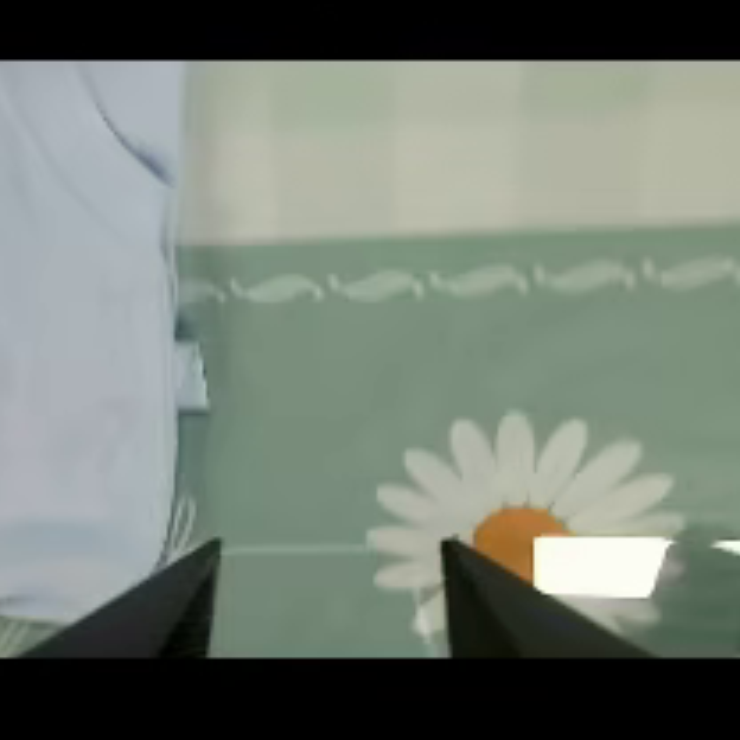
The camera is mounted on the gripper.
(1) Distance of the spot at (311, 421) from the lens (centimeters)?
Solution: 32 centimeters
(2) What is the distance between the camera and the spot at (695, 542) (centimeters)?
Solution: 32 centimeters
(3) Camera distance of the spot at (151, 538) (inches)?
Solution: 13 inches
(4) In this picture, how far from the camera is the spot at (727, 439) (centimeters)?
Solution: 31 centimeters
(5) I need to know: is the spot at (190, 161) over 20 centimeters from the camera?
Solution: Yep
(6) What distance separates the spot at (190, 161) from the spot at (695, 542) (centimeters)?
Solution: 24 centimeters
